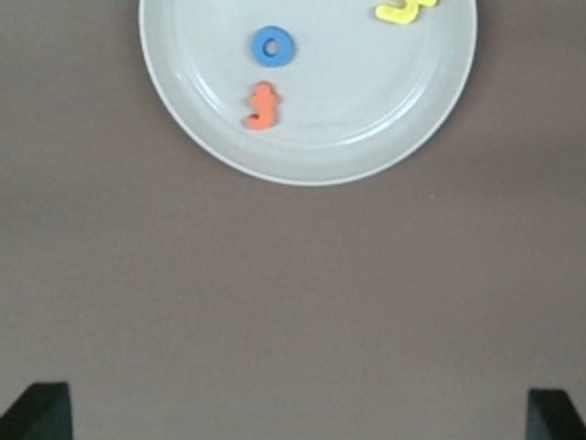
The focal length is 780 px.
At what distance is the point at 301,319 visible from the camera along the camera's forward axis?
0.560 m

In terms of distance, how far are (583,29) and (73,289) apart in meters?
0.386

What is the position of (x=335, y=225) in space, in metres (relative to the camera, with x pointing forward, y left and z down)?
(0.525, -0.029, 0.002)

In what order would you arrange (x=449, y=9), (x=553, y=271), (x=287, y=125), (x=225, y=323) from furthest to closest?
(x=225, y=323) → (x=553, y=271) → (x=287, y=125) → (x=449, y=9)

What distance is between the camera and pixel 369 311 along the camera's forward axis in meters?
0.552

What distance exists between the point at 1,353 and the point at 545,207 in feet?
1.319

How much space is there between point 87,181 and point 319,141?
0.522 ft

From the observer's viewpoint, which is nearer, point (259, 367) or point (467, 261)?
point (467, 261)

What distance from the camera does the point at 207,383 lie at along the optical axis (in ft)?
1.939

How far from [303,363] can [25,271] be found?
20.6 centimetres

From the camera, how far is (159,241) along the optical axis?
543 millimetres

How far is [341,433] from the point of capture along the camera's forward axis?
599 mm

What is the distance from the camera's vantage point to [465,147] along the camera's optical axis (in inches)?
19.38

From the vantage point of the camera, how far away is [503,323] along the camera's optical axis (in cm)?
54.6

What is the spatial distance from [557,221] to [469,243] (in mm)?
60

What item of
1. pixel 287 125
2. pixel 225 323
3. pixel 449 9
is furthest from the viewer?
pixel 225 323

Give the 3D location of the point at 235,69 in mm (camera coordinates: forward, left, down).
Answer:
(478, 36, -94)

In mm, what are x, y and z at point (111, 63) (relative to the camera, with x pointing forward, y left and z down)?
(491, 114, -100)

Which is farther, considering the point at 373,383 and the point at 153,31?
the point at 373,383

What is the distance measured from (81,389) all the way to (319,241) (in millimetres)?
217

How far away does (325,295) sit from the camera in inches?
21.62

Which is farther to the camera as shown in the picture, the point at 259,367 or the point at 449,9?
the point at 259,367

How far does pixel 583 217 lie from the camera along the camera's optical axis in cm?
50.6
